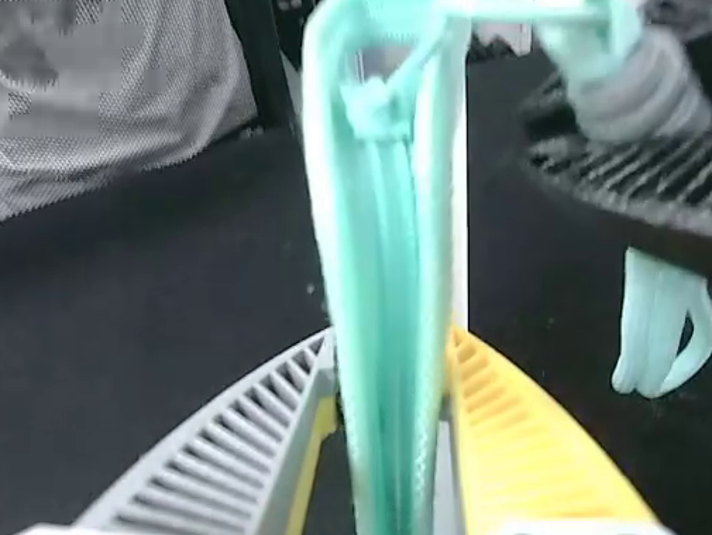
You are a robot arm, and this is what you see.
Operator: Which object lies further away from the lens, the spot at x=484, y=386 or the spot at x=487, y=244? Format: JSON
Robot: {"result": "spot at x=487, y=244"}
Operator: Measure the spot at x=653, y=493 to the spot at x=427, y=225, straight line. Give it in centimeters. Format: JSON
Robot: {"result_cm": 22}
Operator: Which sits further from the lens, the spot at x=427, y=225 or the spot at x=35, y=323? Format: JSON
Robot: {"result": "spot at x=35, y=323"}
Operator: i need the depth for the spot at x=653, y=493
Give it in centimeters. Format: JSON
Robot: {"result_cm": 27}
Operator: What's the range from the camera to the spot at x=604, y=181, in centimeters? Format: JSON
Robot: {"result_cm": 11}
